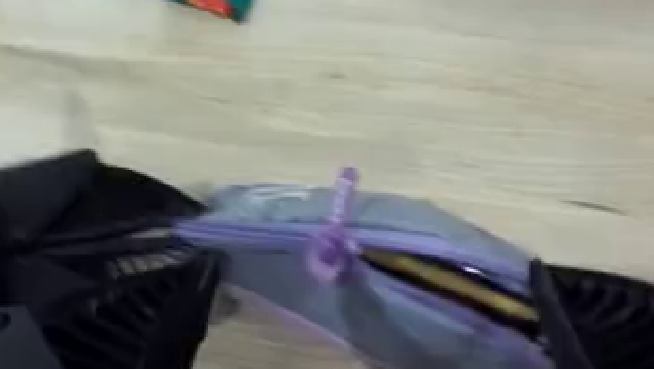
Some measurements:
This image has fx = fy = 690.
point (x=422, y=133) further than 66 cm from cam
Nope

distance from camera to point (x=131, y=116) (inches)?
19.2 in

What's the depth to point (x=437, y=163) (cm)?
41.1 cm

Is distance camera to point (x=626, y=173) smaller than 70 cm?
Yep

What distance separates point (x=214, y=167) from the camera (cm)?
45.8 cm

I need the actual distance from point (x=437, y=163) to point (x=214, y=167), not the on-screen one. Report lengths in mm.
147 mm

